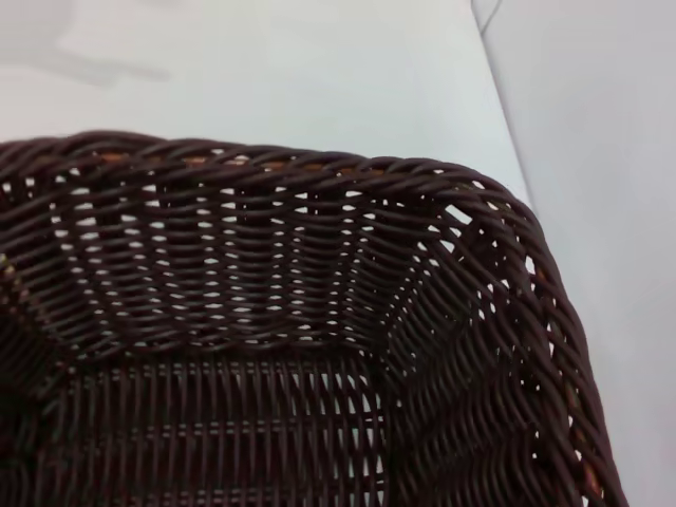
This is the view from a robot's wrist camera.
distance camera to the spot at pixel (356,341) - 13 inches
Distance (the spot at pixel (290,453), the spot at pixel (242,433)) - 1 inch
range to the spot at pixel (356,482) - 12 inches
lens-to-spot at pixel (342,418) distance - 12 inches
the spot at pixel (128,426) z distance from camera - 11 inches
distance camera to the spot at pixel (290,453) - 12 inches
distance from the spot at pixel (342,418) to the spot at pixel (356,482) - 1 inch
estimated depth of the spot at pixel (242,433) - 12 inches
